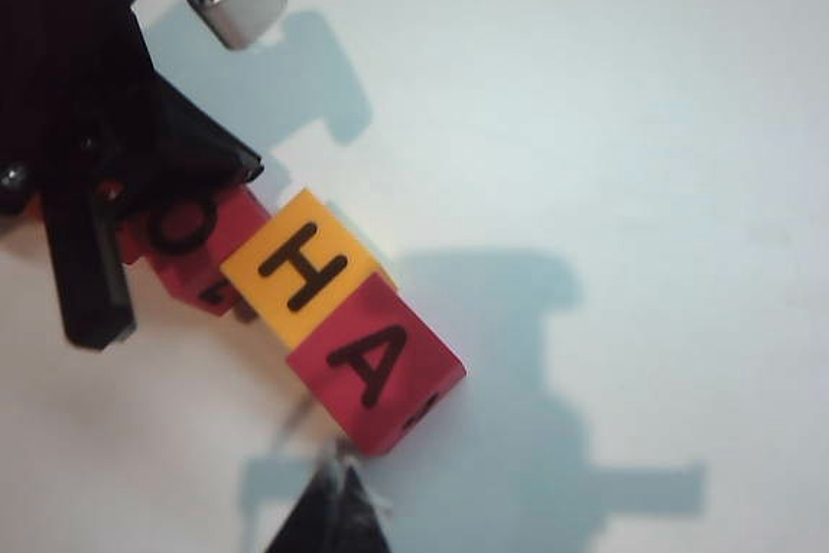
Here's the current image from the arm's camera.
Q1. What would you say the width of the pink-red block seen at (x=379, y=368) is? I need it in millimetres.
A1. 49 millimeters

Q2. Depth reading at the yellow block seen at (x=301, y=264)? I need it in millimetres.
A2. 274 millimeters

